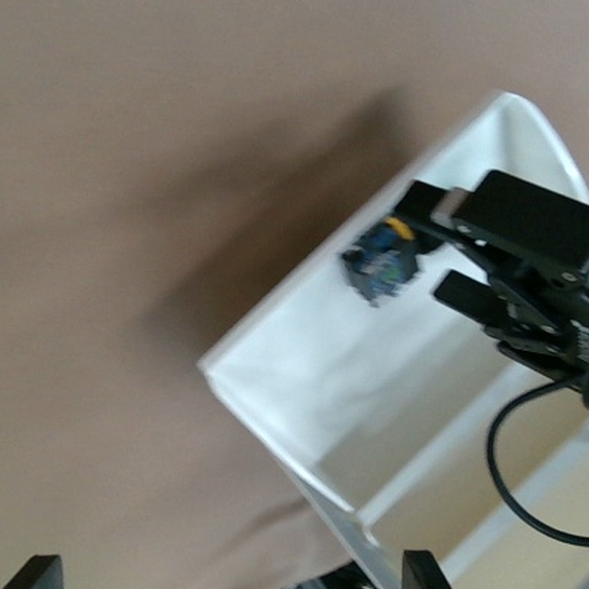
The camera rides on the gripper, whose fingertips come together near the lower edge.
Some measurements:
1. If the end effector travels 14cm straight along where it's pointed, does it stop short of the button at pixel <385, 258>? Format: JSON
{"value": true}
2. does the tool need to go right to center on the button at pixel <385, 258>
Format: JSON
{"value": true}
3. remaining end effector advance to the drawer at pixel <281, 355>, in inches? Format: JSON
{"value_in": 9.1}
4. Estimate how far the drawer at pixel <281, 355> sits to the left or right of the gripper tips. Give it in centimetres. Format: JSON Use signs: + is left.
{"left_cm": -1.6}
